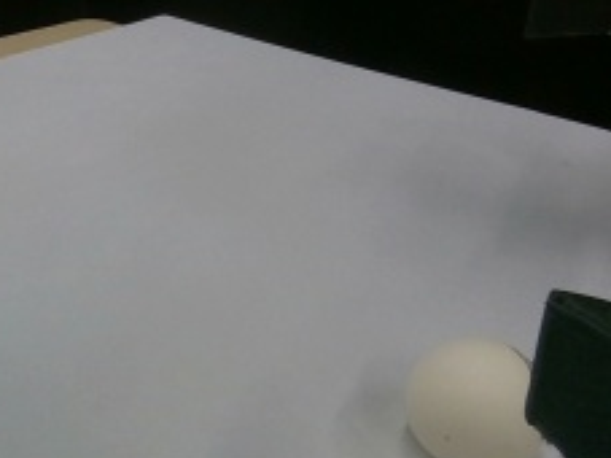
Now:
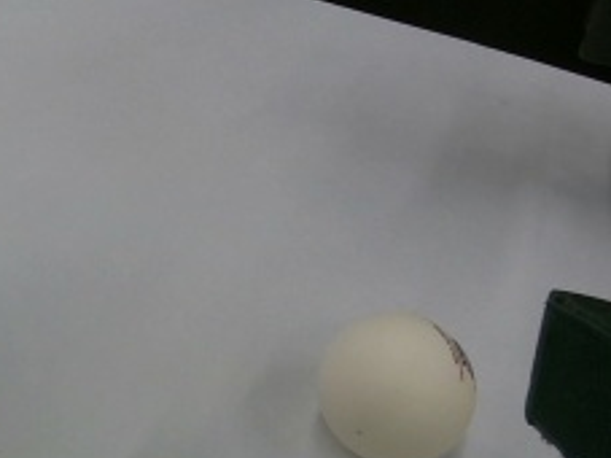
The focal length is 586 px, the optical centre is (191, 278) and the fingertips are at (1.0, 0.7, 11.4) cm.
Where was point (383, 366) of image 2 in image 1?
[468, 379]
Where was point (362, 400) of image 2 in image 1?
[449, 408]
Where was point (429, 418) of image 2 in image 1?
[511, 425]
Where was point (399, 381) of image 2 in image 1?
[483, 391]
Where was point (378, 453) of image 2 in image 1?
out of view
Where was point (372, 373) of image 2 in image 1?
[458, 385]
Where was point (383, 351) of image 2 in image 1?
[467, 367]
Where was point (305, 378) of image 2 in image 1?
[392, 397]
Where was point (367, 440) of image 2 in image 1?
[454, 446]
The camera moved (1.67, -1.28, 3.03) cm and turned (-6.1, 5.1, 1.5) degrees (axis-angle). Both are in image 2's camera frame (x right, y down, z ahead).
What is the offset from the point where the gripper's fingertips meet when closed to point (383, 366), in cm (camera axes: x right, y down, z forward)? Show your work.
Match in image 1: (468, 379)
Lens distortion: small
Without the rotation = (468, 379) rotated by (6.1, -5.1, -1.5) degrees = (405, 307)
Shift in y = 307 - 366 = -59 px
Pixels from centre = 307 - 278 = 29 px
Depth = (focal length × move down - pixels from centre × move ahead) / shift = (586 × (-1.28) - 29 × 3.03) / (-59) = (-750.08 - 87.87) / (-59) = -837.95 / (-59) = 14.2 cm
Right of the camera = (x - centre x) × depth / focal length = (383 - 191) × 14.2 / 586 = 4.7 cm
Down from the camera = (y - centre y) × depth / focal length = (366 - 278) × 14.2 / 586 = 2.1 cm
Offset = (right, down, depth) - fingertips = (4.7, 2.1, 14.2) - (1.0, 0.7, 11.4) = (3.7, 1.4, 2.8) cm
Would the fingertips close on that exact spot? no
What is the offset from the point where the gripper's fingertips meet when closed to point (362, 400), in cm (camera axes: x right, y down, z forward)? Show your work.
Match in image 1: (449, 408)
Lens distortion: small
Without the rotation = (449, 408) rotated by (6.1, -5.1, -1.5) degrees = (388, 335)
Shift in y = 335 - 400 = -65 px
Pixels from centre = 335 - 278 = 57 px
Depth = (focal length × move down - pixels from centre × move ahead) / shift = (586 × (-1.28) - 57 × 3.03) / (-65) = (-750.08 - 172.71) / (-65) = -922.79 / (-65) = 14.2 cm
Right of the camera = (x - centre x) × depth / focal length = (362 - 191) × 14.2 / 586 = 4.1 cm
Down from the camera = (y - centre y) × depth / focal length = (400 - 278) × 14.2 / 586 = 3.0 cm
Offset = (right, down, depth) - fingertips = (4.1, 3.0, 14.2) - (1.0, 0.7, 11.4) = (3.1, 2.3, 2.8) cm
Would the fingertips close on that exact spot? no
